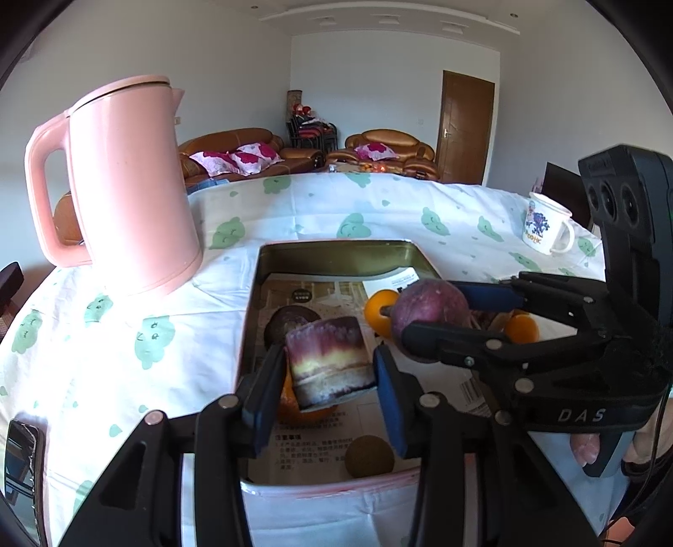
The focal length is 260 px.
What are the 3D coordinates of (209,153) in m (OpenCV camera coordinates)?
(-1.146, -1.281, 2.022)

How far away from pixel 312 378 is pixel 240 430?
38mm

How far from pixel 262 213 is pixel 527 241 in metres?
0.477

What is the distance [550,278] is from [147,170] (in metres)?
0.344

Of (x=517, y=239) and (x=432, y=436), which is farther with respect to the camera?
(x=517, y=239)

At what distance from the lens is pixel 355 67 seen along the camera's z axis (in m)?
3.007

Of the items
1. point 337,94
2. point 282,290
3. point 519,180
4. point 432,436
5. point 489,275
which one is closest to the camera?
point 432,436

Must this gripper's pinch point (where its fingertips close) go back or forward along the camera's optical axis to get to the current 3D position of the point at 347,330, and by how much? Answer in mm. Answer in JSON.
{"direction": "back", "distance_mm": 20}

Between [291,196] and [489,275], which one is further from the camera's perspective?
[291,196]

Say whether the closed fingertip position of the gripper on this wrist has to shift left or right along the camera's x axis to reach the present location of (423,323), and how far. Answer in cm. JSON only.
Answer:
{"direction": "right", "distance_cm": 4.6}

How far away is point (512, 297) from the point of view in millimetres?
132

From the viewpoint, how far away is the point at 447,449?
0.179ft

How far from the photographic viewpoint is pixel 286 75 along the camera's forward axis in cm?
326.1

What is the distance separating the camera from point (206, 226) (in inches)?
13.08

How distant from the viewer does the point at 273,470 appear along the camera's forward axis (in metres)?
0.113

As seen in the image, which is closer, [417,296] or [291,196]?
[417,296]

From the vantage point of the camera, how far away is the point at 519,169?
7.452ft

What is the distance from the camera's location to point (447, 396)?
0.505ft

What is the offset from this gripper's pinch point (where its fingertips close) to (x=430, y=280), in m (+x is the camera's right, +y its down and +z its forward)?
(0.058, -0.039, 0.010)

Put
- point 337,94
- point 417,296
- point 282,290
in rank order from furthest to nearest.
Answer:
1. point 337,94
2. point 282,290
3. point 417,296

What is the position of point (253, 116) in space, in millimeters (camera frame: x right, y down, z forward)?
(-1092, -2449, 2971)

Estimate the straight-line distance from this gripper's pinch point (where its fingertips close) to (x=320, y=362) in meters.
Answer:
0.029

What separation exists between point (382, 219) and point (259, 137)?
330.3cm

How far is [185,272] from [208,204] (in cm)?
14.1

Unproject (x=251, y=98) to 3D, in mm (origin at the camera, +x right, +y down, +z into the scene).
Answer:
(-1108, -2695, 2801)

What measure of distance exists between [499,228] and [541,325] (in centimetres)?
27.1

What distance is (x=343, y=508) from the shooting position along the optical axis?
0.098m
